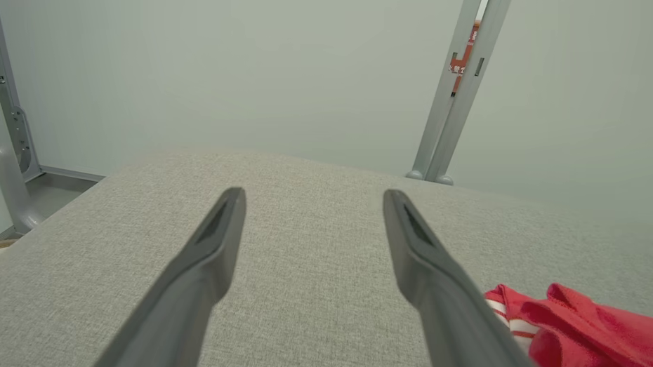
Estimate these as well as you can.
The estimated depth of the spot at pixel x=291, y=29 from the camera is 67.4 cm.
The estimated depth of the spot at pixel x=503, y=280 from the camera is 30.4 cm.
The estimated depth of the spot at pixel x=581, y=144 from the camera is 74.1 cm.
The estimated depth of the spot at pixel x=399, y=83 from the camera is 71.4 cm.
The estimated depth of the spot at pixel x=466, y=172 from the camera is 79.7 cm.
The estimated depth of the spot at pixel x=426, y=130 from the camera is 75.9 cm.
